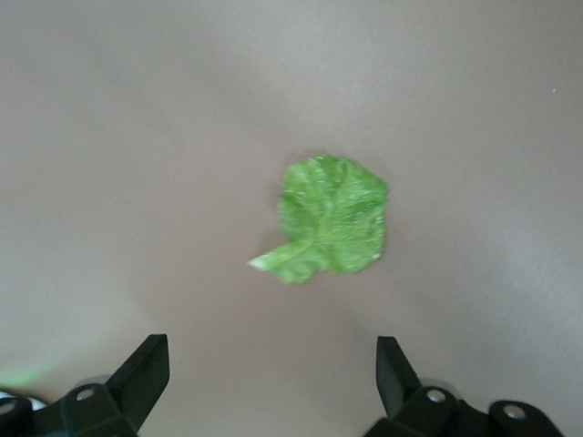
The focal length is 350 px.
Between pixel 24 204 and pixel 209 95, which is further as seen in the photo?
pixel 24 204

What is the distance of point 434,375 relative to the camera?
1.286 ft

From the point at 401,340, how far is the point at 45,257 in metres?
0.48

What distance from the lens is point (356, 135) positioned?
35.9cm

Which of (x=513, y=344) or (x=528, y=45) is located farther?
(x=513, y=344)

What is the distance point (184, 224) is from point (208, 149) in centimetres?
9.5

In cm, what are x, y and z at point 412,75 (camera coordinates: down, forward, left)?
(-14.1, 33.5, -11.3)

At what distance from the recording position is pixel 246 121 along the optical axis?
381 millimetres

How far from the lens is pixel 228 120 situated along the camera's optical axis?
38.6 centimetres

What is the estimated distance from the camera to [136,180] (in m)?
0.43

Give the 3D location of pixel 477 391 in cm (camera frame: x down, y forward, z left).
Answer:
(18.6, 38.5, -20.2)

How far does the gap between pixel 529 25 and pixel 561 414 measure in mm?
387

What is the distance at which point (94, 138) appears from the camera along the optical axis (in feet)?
1.41

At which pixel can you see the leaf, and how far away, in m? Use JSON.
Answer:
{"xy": [329, 218], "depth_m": 0.370}

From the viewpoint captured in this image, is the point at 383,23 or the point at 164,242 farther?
the point at 164,242

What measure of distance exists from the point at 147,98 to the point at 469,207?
14.51 inches

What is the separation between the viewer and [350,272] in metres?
0.38

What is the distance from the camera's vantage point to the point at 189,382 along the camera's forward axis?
1.549 ft
